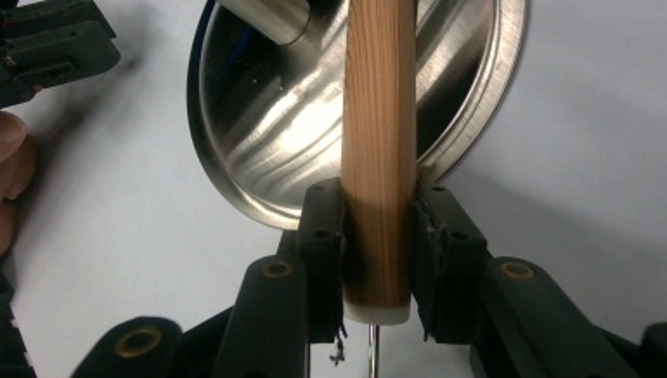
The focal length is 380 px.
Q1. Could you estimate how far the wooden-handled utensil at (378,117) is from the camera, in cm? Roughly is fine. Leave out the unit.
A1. 9

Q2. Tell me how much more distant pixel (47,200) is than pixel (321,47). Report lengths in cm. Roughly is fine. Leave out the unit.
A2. 10

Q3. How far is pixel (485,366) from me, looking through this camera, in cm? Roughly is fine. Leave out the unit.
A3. 7

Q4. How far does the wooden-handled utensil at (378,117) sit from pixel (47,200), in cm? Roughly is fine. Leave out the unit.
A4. 25

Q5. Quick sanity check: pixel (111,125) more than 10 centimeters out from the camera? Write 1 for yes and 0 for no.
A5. 1

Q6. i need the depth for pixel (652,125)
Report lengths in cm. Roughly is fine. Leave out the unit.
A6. 9

